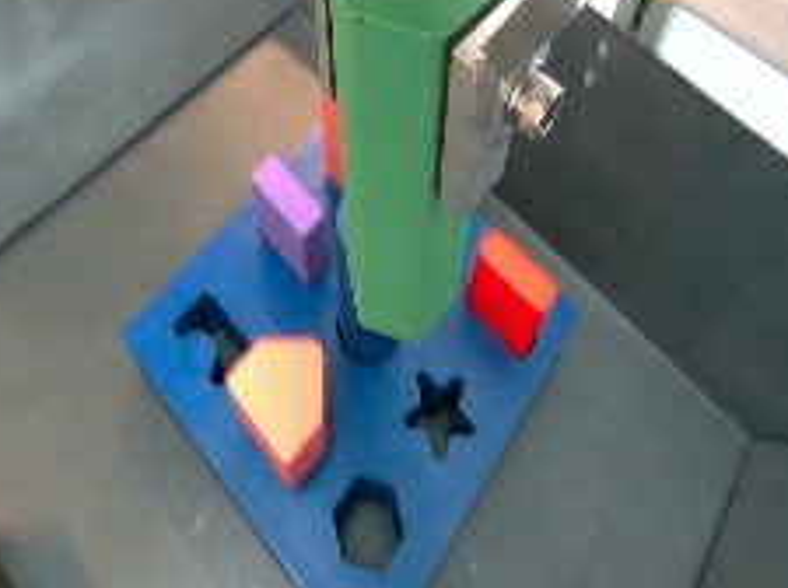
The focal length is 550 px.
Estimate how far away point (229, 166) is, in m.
0.493
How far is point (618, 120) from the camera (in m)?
0.392
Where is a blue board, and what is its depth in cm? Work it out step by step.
Position in the image: (372, 453)
Opposite edges: (149, 305), (478, 492)
Span in pixels = √((478 − 149)² + (492 − 305)²) = 378 px
True span ≈ 23.9 cm
Depth = focal length × true span / span in pixels = 550 × 23.9 / 378 = 34.8 cm
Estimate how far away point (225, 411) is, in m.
0.351
